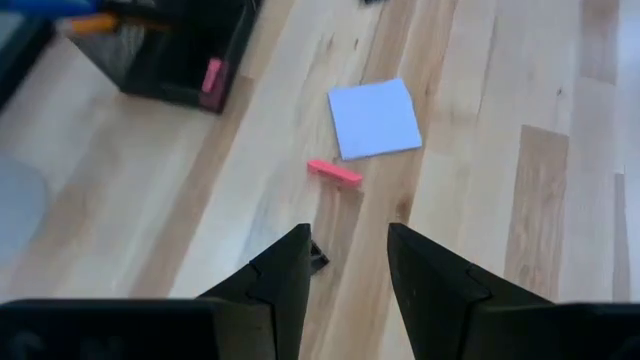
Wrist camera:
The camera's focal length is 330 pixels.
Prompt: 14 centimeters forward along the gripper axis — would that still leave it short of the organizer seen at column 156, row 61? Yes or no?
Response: Yes

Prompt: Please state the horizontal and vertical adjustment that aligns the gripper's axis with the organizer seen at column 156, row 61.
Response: The in-plane displacement from the gripper axis to the organizer seen at column 156, row 61 amounts to 171 millimeters left and 60 millimeters up.

